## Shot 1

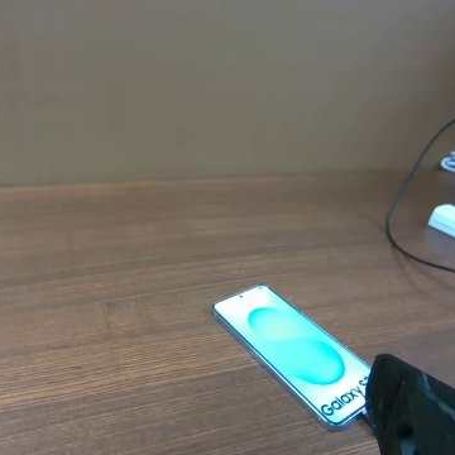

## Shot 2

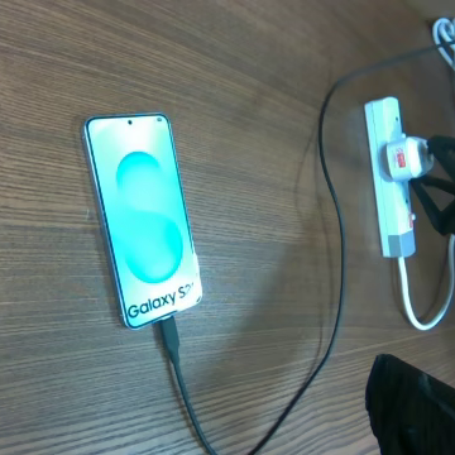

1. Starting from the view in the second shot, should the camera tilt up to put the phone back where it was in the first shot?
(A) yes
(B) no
A
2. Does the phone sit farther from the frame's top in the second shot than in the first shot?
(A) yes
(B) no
B
